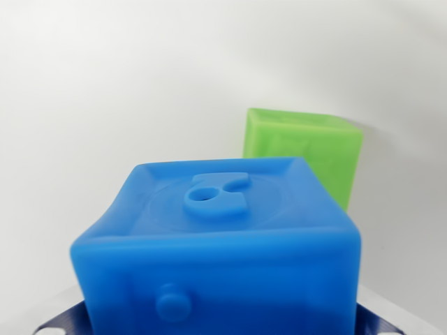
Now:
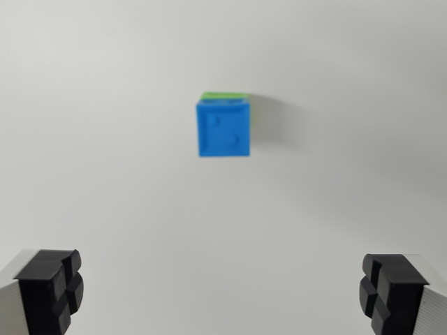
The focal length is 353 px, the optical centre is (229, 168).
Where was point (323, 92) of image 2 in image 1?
out of view
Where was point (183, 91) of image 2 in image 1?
[207, 104]
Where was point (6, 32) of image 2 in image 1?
out of view
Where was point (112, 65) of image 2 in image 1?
[62, 39]
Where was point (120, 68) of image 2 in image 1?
[79, 46]
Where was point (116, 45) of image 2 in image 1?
out of view
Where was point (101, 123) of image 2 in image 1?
[37, 155]
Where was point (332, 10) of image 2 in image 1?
out of view
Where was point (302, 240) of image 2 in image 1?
out of view
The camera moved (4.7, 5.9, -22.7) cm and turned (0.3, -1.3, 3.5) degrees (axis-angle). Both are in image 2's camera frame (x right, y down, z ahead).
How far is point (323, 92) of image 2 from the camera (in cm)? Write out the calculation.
Same point in image 1: out of view, so can't triangulate
Depth by eye ≈ 44.7 cm
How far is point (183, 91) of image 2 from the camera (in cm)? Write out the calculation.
Same point in image 1: (207, 104)
Lens distortion: small
With the camera's turn undone = (207, 104) rotated by (-0.3, 1.3, -3.5) degrees = (211, 107)
Parallax in x = 211 - 183 = 28 px
Pixels from centre = 211 - 229 = -18 px
Depth = (focal length · move right - pixels from centre · move ahead) / parallax = (353 · 4.7 - (-18) · (-22.7)) / 28 = (1659.1 - 408.6) / 28 = 1250.5 / 28 = 44.7 cm
